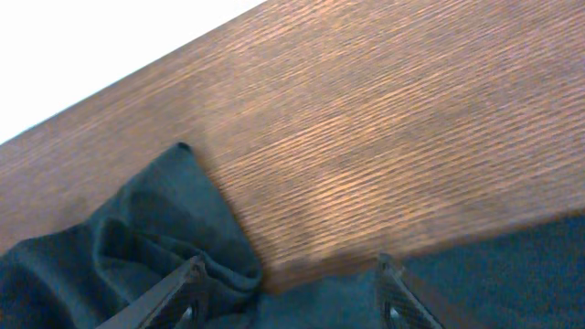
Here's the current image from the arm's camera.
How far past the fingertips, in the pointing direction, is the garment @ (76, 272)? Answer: around 5.0 centimetres
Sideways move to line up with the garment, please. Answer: 12.1 centimetres to the left
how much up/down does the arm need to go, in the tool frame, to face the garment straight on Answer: 5.4 centimetres down
